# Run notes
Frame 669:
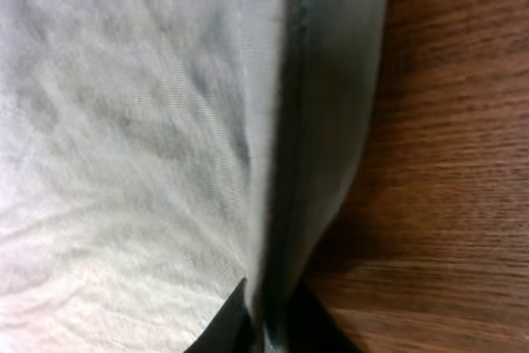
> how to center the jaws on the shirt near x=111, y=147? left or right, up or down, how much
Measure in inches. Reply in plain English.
The move is 2.0 inches left and 1.5 inches up.
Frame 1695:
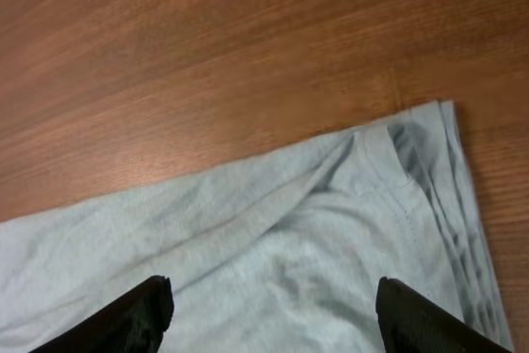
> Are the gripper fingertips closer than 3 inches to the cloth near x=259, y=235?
nope
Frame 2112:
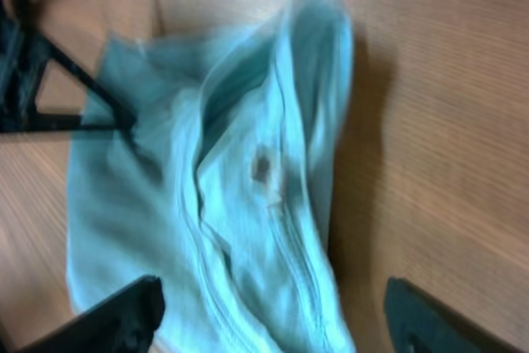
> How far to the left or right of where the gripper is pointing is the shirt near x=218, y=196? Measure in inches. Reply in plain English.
About 1.2 inches left.
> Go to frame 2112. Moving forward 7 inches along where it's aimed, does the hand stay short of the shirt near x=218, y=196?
nope
